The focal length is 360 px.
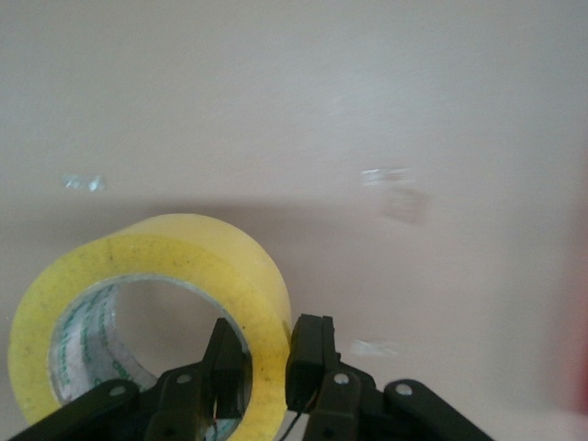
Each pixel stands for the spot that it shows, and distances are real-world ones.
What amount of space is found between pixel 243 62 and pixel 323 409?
0.693 ft

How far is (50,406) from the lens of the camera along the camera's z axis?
5.22 inches

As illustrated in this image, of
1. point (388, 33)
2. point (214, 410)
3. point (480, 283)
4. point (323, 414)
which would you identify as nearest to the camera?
point (323, 414)

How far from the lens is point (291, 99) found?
23.6 centimetres

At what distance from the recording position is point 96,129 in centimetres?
23.5

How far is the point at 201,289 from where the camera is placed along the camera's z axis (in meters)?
0.12

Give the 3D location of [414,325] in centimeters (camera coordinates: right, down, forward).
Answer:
(9.0, 7.9, 26.9)

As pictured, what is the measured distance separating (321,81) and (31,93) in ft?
0.62

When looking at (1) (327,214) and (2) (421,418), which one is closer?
(2) (421,418)

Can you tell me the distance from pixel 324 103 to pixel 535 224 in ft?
0.58

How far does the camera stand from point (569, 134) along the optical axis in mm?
248

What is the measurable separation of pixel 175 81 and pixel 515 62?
0.23 metres

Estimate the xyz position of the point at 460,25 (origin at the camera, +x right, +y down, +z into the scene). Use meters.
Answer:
(0.108, -0.130, 0.232)

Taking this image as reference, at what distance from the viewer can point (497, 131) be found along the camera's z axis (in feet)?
0.81

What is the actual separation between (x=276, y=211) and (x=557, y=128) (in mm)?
206

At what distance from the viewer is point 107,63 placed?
0.23 m

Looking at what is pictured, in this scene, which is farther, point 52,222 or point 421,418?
point 52,222

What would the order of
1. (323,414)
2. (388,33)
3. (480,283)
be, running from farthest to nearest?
(480,283), (388,33), (323,414)

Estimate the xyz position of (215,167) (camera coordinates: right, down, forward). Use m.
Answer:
(-0.055, -0.037, 0.242)

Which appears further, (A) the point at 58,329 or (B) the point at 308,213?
(B) the point at 308,213

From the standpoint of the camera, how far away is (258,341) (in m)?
0.13

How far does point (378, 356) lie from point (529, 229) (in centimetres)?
14.7

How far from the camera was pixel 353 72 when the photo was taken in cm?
23.5
